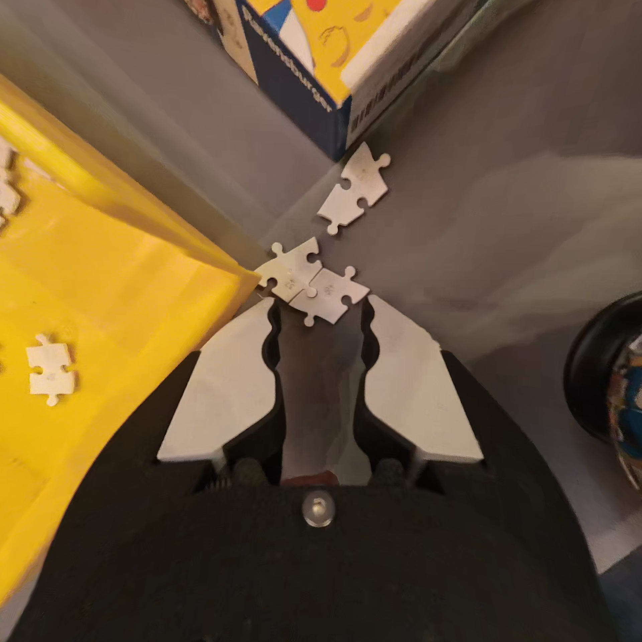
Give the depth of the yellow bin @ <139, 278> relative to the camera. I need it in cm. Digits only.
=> 14.8
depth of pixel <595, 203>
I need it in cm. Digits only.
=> 13.5
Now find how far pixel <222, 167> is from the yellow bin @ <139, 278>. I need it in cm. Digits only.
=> 7.5
